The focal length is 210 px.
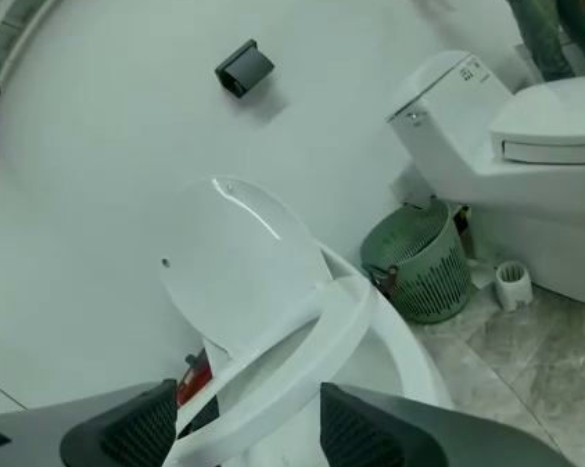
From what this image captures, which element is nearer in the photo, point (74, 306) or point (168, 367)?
point (74, 306)

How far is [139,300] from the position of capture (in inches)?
31.49

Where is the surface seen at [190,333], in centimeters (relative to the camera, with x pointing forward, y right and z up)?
(85.1, -48.4, -47.7)

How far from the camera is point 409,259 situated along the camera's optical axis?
1.784ft

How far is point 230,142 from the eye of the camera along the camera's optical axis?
76.3cm

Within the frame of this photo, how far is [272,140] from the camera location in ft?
2.559

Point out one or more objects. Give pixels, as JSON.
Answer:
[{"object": "seat", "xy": [280, 370]}]

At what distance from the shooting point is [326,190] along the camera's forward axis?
0.828 metres

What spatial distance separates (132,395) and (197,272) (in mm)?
465

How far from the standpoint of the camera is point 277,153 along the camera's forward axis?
789 mm

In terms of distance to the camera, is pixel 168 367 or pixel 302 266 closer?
pixel 302 266

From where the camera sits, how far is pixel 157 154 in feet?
2.391

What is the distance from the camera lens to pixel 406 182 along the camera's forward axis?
852mm

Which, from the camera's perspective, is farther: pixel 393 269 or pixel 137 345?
pixel 137 345

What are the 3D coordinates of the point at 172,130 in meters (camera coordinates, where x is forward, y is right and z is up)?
(0.725, -0.443, 0.427)

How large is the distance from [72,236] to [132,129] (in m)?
0.620

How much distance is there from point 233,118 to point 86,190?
0.744 meters

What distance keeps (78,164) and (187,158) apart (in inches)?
22.71
